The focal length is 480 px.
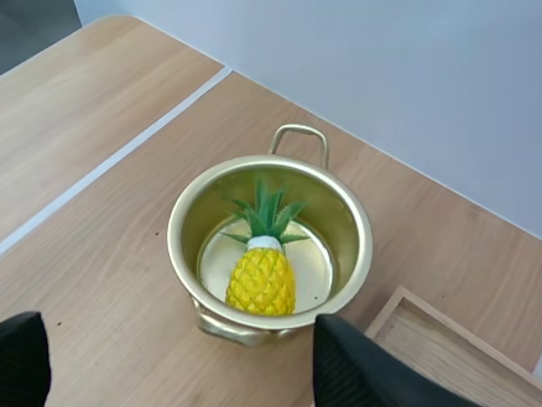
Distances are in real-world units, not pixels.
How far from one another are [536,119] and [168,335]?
0.359 m

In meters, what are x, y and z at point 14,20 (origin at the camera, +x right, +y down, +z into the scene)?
(-1.028, -0.736, 1.836)

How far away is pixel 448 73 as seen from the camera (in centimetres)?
43.5

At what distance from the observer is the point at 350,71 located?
0.501 metres

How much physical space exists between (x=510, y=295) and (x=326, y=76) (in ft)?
0.929

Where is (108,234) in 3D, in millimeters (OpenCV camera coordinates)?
(-161, 31, 462)

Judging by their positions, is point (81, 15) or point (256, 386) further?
point (81, 15)

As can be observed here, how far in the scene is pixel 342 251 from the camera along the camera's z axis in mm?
431

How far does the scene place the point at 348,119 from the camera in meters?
0.550

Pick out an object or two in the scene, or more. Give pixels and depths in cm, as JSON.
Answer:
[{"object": "open pot", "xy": [365, 249], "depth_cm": 38.7}]

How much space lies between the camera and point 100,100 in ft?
1.874

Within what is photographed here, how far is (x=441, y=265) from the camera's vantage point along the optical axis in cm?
46.7

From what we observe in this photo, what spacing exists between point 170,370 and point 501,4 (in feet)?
1.263

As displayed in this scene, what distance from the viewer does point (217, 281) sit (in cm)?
43.2

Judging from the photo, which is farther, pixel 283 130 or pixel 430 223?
pixel 430 223

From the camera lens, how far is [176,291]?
43.3 cm

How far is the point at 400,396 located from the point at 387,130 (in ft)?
1.551

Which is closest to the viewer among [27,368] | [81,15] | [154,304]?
[27,368]
